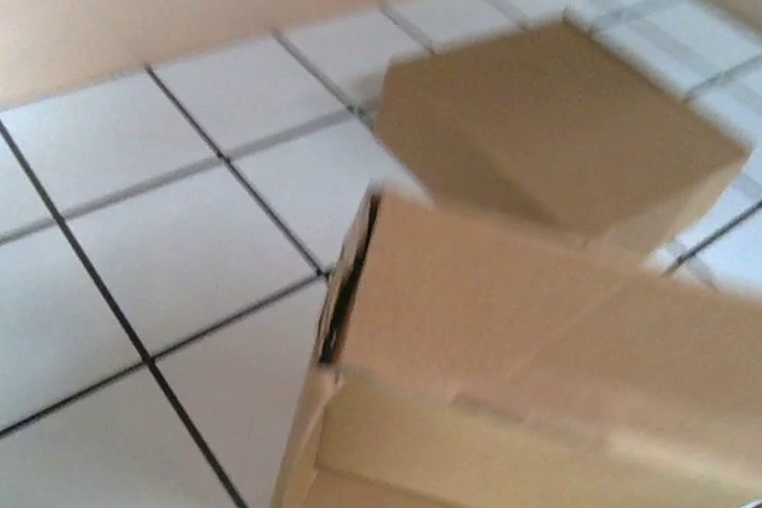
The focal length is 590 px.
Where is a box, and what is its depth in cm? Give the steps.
Location: (529, 124)
Opposite edges: (386, 77), (734, 175)
Apparent size = sqrt((734 - 386)^2 + (175 - 77)^2) = 362 px
Real size ≈ 20.4 cm
Distance from the camera = focal length * real size / apparent size = 590 * 20.4 / 362 = 33.2 cm
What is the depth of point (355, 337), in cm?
10.8
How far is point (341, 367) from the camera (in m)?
0.105
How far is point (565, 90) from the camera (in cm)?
33.5
